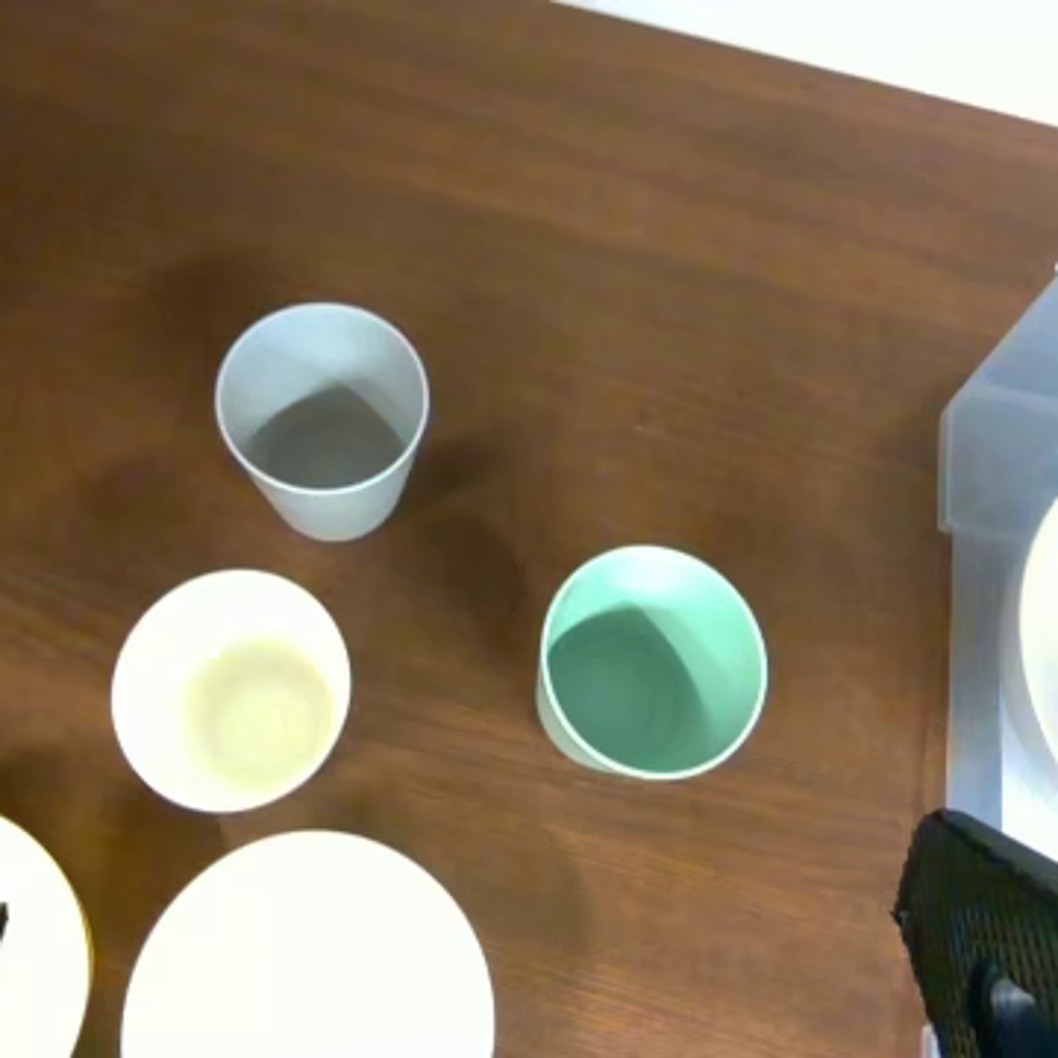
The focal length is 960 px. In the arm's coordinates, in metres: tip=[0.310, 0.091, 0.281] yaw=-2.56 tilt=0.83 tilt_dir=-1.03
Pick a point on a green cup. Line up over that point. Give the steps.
Green cup: at (650, 659)
Going straight down, the gripper lands at: (422, 893)
Gap right in the picture ~ 0.092 m
Gap up in the picture ~ 0.091 m
Picture right, in the arm's axes = (cos(yaw), sin(yaw)) = (cos(-2.56), sin(-2.56)) = (-0.836, -0.549)
Picture up, in the arm's axes = (-sin(yaw), cos(yaw)) = (0.549, -0.836)
Move = gap right * picture right + gap up * picture up = 0.092 * (-0.836, -0.549) + 0.091 * (0.549, -0.836) = (-0.027, -0.127) m
New position = tip + move = (0.310, 0.091) + (-0.027, -0.127) = (0.283, -0.036) m
Distance to move = sqrt((-0.027)**2 + (-0.127)**2) = 0.130 m
Already lined up (within 0.02 m)? 0.130 >= 0.02, so no
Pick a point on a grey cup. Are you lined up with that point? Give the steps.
Grey cup: at (321, 421)
Going straight down, the gripper lands at: (422, 893)
Gap right in the picture ~ -0.046 m
Gap up in the picture ~ 0.193 m
Picture right, in the arm's axes = (cos(yaw), sin(yaw)) = (cos(-2.56), sin(-2.56)) = (-0.836, -0.549)
Picture up, in the arm's axes = (-sin(yaw), cos(yaw)) = (0.549, -0.836)
Move = gap right * picture right + gap up * picture up = -0.046 * (-0.836, -0.549) + 0.193 * (0.549, -0.836) = (0.144, -0.136) m
New position = tip + move = (0.310, 0.091) + (0.144, -0.136) = (0.454, -0.045) m
Distance to move = sqrt(0.144**2 + (-0.136)**2) = 0.198 m
Lined up (within 0.02 m)? 0.198 >= 0.02, so no
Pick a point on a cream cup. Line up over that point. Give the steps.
Cream cup: at (230, 686)
Going straight down, the gripper lands at: (422, 893)
Gap right in the picture ~ -0.078 m
Gap up in the picture ~ 0.079 m
Picture right, in the arm's axes = (cos(yaw), sin(yaw)) = (cos(-2.56), sin(-2.56)) = (-0.836, -0.549)
Picture up, in the arm's axes = (-sin(yaw), cos(yaw)) = (0.549, -0.836)
Move = gap right * picture right + gap up * picture up = -0.078 * (-0.836, -0.549) + 0.079 * (0.549, -0.836) = (0.109, -0.023) m
New position = tip + move = (0.310, 0.091) + (0.109, -0.023) = (0.419, 0.068) m
Distance to move = sqrt(0.109**2 + (-0.023)**2) = 0.111 m
Already lined up (within 0.02 m)? 0.111 >= 0.02, so no
